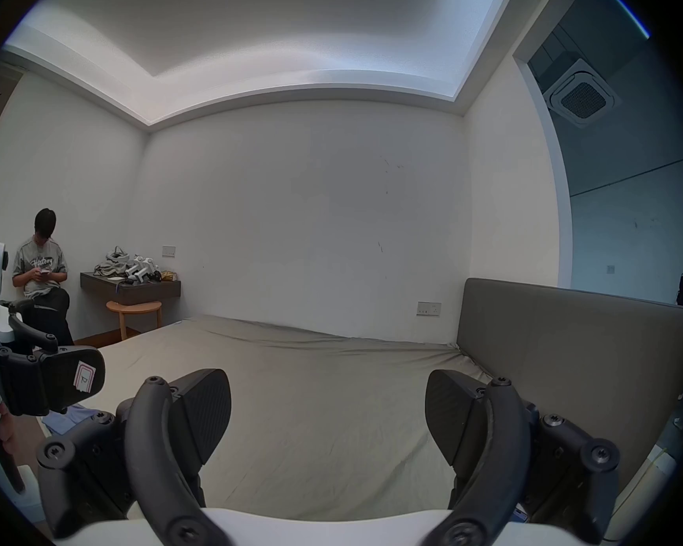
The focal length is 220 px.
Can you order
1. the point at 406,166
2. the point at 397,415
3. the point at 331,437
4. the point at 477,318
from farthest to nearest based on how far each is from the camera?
the point at 406,166, the point at 477,318, the point at 397,415, the point at 331,437

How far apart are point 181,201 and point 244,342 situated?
1.399 meters

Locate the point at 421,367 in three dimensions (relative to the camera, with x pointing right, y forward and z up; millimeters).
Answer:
(437, 1092, -507)

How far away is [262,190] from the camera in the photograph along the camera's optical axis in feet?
5.022

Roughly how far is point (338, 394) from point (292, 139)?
1716 millimetres

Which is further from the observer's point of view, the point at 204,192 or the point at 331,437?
the point at 204,192

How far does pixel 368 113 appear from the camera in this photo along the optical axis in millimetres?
1475

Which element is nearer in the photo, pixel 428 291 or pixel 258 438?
pixel 258 438

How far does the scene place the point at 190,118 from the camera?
4.980 ft

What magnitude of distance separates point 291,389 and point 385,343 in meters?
0.817

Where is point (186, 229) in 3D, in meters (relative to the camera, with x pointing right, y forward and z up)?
(-1.316, 1.574, 0.371)

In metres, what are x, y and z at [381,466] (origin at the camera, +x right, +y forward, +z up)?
(0.114, 0.441, -0.514)

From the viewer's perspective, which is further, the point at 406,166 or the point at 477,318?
the point at 406,166

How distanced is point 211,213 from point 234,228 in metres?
0.276

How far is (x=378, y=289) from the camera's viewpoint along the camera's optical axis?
151.2 centimetres

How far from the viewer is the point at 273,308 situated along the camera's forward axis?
5.092 feet

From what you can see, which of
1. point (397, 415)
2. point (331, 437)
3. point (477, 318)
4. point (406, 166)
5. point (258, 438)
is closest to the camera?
point (258, 438)

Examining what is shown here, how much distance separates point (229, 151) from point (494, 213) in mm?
2028

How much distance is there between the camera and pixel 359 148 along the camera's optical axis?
1.488 m

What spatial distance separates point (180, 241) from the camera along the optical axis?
1.581 meters

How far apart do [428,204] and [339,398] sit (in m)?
1.354

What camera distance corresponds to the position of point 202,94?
1.432m

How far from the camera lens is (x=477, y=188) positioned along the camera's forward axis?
136.2 centimetres
